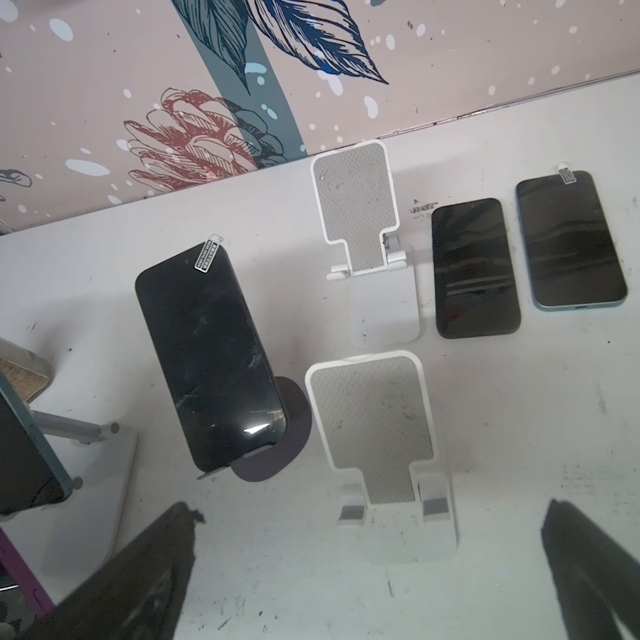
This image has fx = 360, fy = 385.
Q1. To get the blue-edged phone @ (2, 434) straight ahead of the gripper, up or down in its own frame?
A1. Down

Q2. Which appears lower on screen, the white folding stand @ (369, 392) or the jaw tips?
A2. The jaw tips

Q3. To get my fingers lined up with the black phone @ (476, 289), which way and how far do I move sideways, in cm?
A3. Right 9.8 cm

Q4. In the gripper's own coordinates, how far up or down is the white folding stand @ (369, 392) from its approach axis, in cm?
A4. Down 3.6 cm

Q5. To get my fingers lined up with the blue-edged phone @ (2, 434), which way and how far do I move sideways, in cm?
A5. Left 25.7 cm

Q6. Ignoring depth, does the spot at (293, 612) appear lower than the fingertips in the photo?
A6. Yes

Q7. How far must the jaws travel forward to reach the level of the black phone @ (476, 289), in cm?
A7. 24.0 cm

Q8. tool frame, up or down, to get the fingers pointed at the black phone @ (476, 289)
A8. Down

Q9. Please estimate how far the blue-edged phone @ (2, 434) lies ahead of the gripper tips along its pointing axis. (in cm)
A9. 13.1 cm

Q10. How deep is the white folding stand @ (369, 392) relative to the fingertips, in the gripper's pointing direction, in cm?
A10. 9.6 cm

